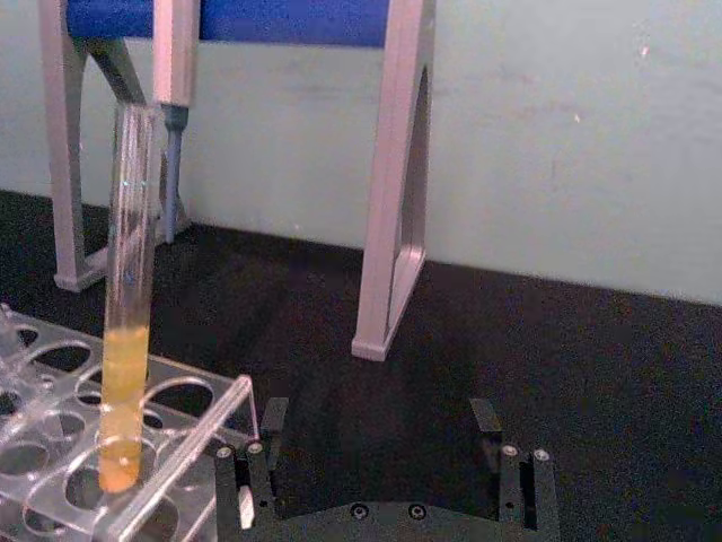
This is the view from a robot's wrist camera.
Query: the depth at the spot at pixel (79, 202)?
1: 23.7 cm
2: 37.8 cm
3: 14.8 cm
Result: 2: 37.8 cm
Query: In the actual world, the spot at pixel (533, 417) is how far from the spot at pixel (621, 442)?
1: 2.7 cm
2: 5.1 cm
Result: 2: 5.1 cm
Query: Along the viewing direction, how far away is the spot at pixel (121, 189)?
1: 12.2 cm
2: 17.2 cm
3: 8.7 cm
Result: 2: 17.2 cm
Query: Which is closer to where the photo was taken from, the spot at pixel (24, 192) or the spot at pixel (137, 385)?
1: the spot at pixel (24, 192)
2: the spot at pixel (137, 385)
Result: 2: the spot at pixel (137, 385)
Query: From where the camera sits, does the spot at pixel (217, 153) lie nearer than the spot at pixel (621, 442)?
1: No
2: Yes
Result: 1: No
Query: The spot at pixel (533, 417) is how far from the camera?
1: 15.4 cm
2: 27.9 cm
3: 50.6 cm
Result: 2: 27.9 cm
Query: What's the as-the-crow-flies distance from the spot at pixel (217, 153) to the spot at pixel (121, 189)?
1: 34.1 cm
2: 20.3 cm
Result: 1: 34.1 cm
